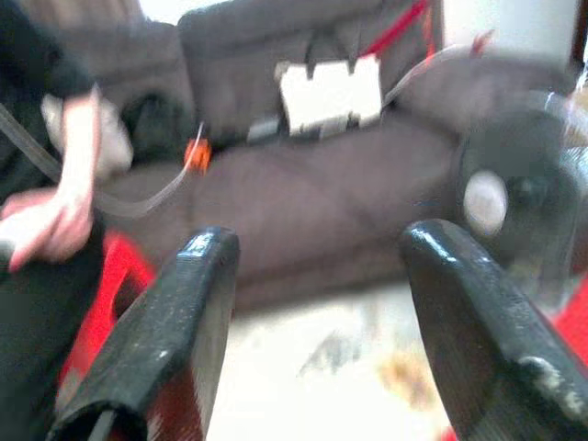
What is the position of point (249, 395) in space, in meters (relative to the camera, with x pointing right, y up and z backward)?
(-0.113, -0.414, -0.881)

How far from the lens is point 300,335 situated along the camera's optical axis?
39.54 inches

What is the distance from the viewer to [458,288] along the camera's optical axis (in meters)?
0.071

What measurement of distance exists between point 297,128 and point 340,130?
0.447 feet

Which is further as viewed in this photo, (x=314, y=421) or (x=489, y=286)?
(x=314, y=421)

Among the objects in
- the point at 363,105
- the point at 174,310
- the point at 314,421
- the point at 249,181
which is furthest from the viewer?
the point at 363,105

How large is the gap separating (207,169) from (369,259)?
1.687 ft

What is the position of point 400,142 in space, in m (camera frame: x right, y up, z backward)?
(0.252, 0.192, -0.905)

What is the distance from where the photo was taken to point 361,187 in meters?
0.858

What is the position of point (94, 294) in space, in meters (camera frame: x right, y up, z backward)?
(-0.344, -0.124, -0.628)

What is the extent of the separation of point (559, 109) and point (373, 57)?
2.099 feet

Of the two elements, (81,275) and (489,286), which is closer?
(489,286)

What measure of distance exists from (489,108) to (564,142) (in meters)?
0.287

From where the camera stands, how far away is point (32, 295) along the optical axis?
516 millimetres

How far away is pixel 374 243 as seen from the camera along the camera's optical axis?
924mm

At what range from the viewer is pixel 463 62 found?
96.9 cm

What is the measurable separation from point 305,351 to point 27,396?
0.627 meters

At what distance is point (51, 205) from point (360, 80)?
86.2cm

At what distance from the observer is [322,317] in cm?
104.8

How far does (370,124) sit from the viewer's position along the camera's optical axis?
1.026 m

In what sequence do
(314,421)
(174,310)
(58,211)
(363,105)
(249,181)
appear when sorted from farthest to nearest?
1. (363,105)
2. (249,181)
3. (314,421)
4. (58,211)
5. (174,310)

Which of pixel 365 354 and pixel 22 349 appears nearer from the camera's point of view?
pixel 22 349

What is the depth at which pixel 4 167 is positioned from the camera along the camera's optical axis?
22.96 inches
